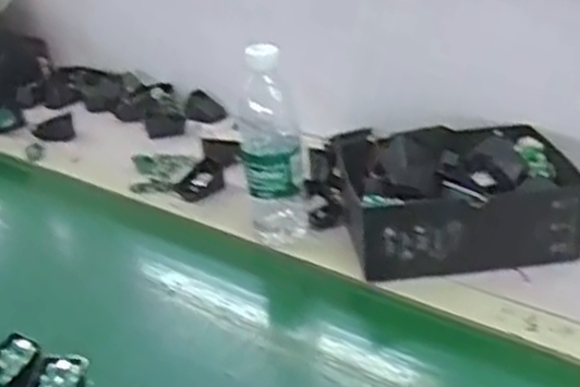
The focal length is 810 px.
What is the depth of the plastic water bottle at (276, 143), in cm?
90.8
